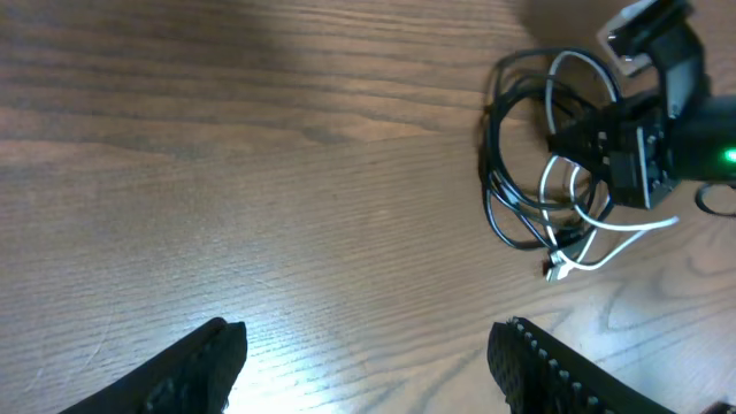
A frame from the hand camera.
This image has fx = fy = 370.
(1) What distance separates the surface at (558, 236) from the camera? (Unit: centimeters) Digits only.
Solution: 34.3
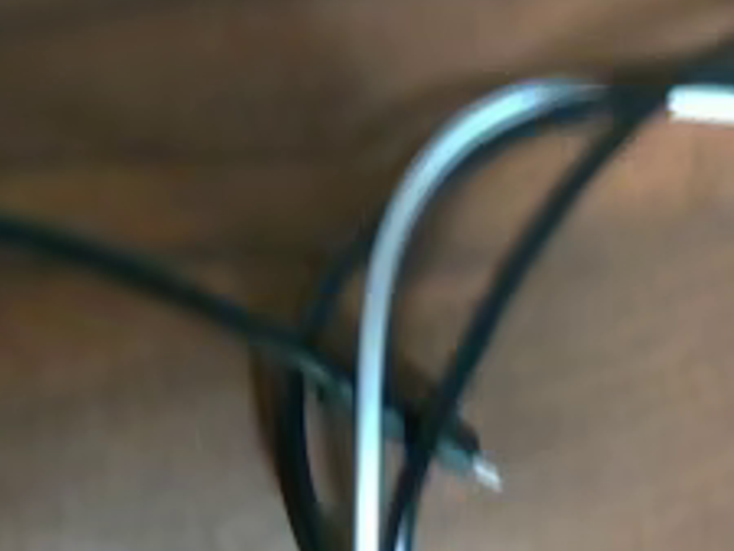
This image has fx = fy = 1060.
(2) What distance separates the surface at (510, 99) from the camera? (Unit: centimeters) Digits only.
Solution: 17.0
